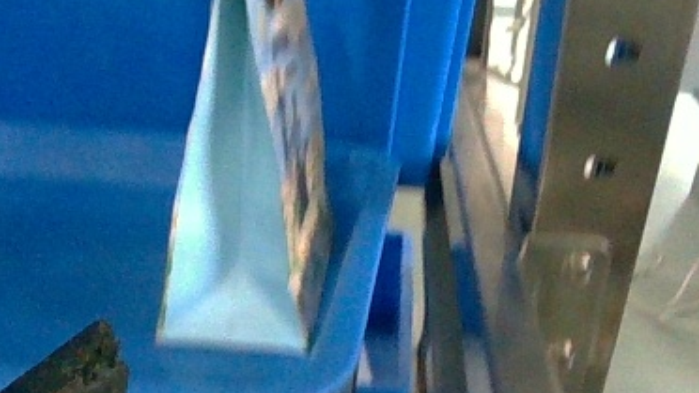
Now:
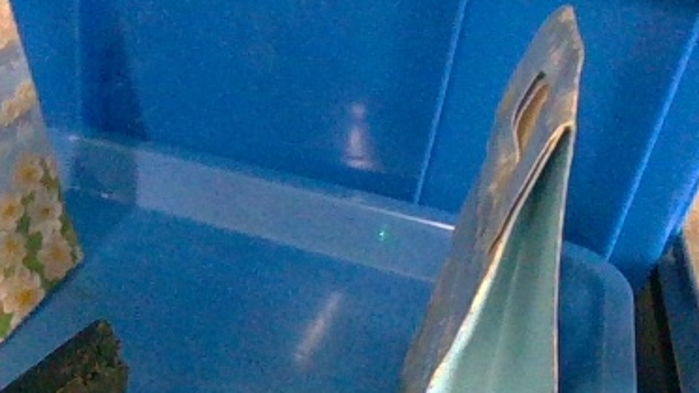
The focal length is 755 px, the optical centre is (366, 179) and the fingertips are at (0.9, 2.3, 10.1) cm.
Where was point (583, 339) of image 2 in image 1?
[360, 198]
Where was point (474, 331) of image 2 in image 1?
[214, 103]
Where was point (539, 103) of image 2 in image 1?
out of view
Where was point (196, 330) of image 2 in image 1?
[34, 239]
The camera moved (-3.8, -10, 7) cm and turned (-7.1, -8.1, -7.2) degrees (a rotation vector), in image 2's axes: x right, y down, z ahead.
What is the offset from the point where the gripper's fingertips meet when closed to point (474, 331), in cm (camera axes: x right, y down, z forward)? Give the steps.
Match in image 1: (214, 103)
Lens distortion: small
Corrected for the turn = (214, 103) rotated by (7.1, 8.1, 7.2) degrees = (337, -3)
Parallax in y = -3 - 331 = -334 px
Pixels from centre = -3 - 179 = -182 px
Depth = (focal length * move down - pixels from centre * move ahead) / parallax = (755 * (-10) - (-182) * 7) / (-334) = (-7550 - (-1274)) / (-334) = -6276 / (-334) = 18.8 cm
Right of the camera = (x - centre x) * depth / focal length = (474 - 366) * 18.8 / 755 = 2.7 cm
Down from the camera = (y - centre y) * depth / focal length = (331 - 179) * 18.8 / 755 = 3.8 cm
Offset = (right, down, depth) - fingertips = (2.7, 3.8, 18.8) - (0.9, 2.3, 10.1) = (1.8, 1.5, 8.7) cm
Would closing now pinch that exact spot? no
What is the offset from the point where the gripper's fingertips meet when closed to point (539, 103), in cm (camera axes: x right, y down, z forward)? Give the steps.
Match in image 1: out of view, so can't triangulate
Estimated depth ~ 21.7 cm
Right of the camera = (x - centre x) * depth / focal length = (539 - 366) * 21.7 / 755 = 5.0 cm
Down from the camera = (y - centre y) * depth / focal length = (103 - 179) * 21.7 / 755 = -2.2 cm
Offset = (right, down, depth) - fingertips = (5.0, -2.2, 21.7) - (0.9, 2.3, 10.1) = (4.1, -4.5, 11.6) cm
Would closing now pinch that exact spot? no
